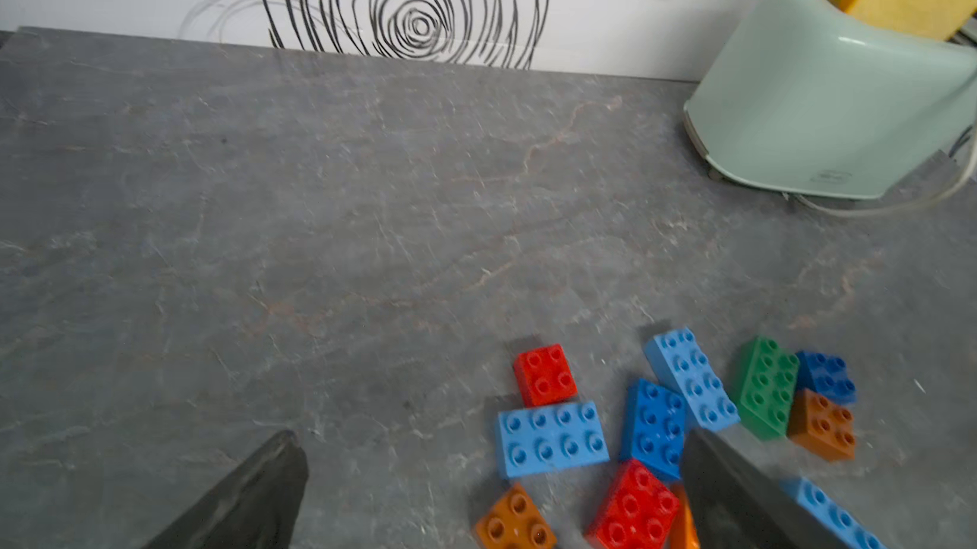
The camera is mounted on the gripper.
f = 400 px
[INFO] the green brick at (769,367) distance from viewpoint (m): 0.29
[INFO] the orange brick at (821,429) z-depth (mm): 268
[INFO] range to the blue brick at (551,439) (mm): 235
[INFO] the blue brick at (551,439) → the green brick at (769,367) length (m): 0.18
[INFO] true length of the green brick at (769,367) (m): 0.07
